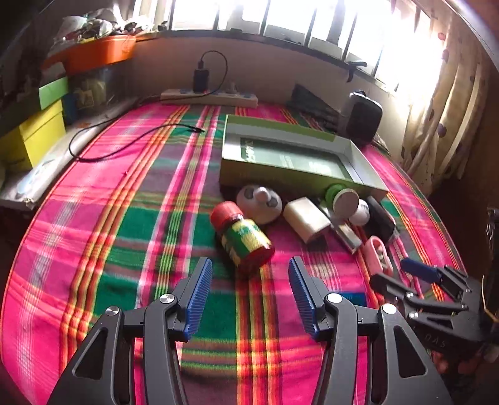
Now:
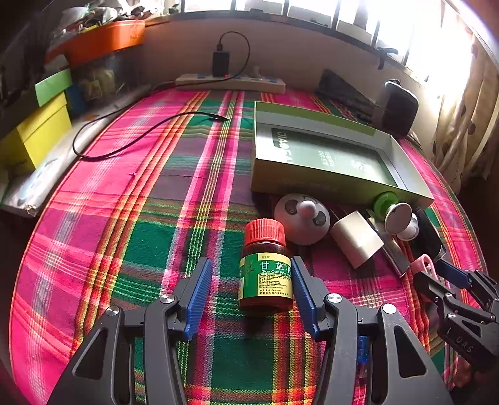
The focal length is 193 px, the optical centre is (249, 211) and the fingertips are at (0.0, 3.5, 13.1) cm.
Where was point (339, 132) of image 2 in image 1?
[302, 140]
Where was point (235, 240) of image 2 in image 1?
[205, 219]
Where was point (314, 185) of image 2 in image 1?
[273, 179]
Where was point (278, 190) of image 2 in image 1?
[243, 184]
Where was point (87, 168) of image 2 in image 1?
[83, 167]
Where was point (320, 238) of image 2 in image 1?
[274, 218]
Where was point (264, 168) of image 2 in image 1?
[228, 165]
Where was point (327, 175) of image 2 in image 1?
[285, 172]
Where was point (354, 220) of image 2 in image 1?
[302, 203]
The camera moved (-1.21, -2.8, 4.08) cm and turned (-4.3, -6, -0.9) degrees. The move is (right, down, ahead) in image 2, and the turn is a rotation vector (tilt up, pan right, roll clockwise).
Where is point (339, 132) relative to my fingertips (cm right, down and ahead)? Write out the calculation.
In image 1: (302, 140)
Lens distortion: too large to triangulate
Depth ≈ 26.0 cm
Right of the camera ≈ 14.2 cm
Down from the camera ≈ -12.4 cm
From the fingertips = (right, down, depth) - fingertips = (14.2, -12.4, 26.0) - (0.0, 3.5, 13.1) = (14.2, -15.9, 12.9) cm
Is that point where the fingertips would close? no
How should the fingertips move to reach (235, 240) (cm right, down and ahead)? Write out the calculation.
In image 1: (205, 219)
Lens distortion: small
With the camera's turn undone = (205, 219) rotated by (4.3, 6, 0.9) degrees = (226, 204)
Shift in y = 204 - 240 = -36 px
Pixels from centre = 204 - 211 = -7 px
Depth = (focal length * move down - pixels from centre * move ahead) / shift = (193 * (-2.8) - (-7) * 4.08) / (-36) = (-540.4 - (-28.56)) / (-36) = -511.84 / (-36) = 14.2 cm
Right of the camera = (x - centre x) * depth / focal length = (235 - 249) * 14.2 / 193 = -1.0 cm
Down from the camera = (y - centre y) * depth / focal length = (240 - 211) * 14.2 / 193 = 2.1 cm
From the fingertips = (right, down, depth) - fingertips = (-1.0, 2.1, 14.2) - (0.0, 3.5, 13.1) = (-1.0, -1.4, 1.1) cm
Is that point where the fingertips would close? maybe
